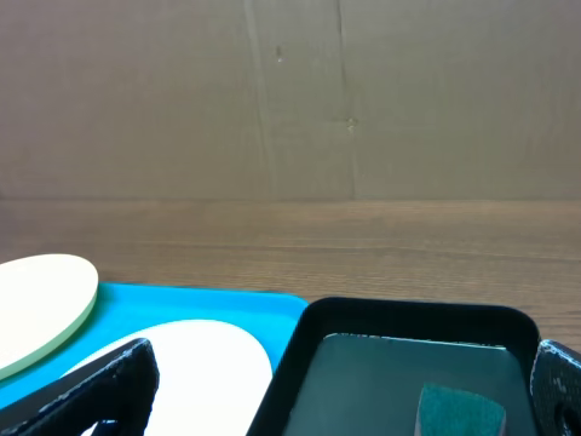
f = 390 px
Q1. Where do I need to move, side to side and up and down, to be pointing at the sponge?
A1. 7.2 cm to the right / 14.7 cm down

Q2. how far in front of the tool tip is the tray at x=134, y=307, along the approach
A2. approx. 28.3 cm

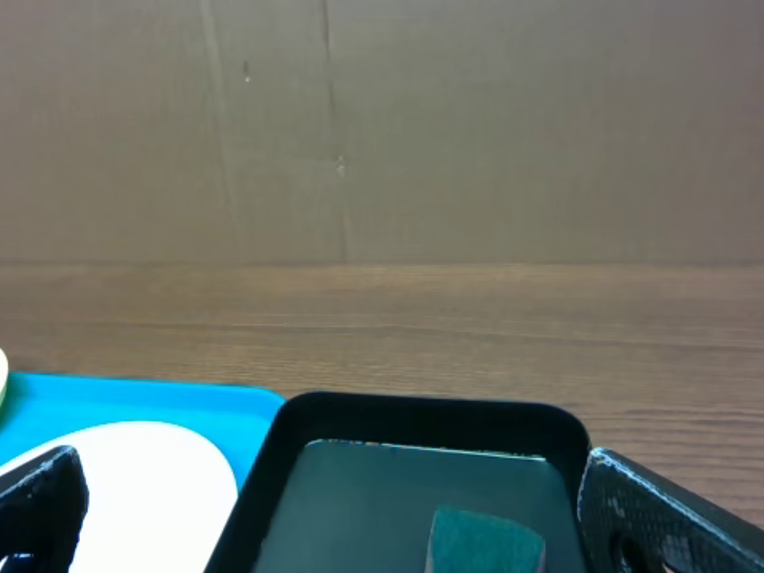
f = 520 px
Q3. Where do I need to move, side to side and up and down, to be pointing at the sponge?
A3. 7.4 cm to the right / 14.7 cm down

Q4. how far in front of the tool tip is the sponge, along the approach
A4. approx. 10.5 cm

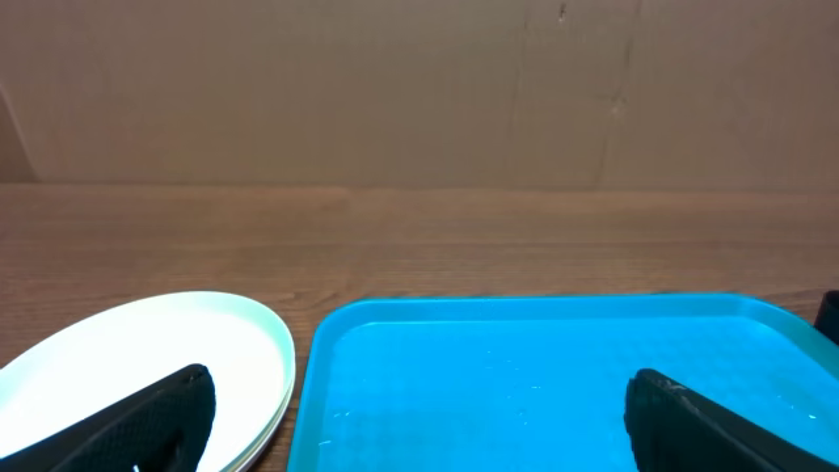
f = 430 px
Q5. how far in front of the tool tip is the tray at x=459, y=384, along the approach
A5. approx. 15.6 cm

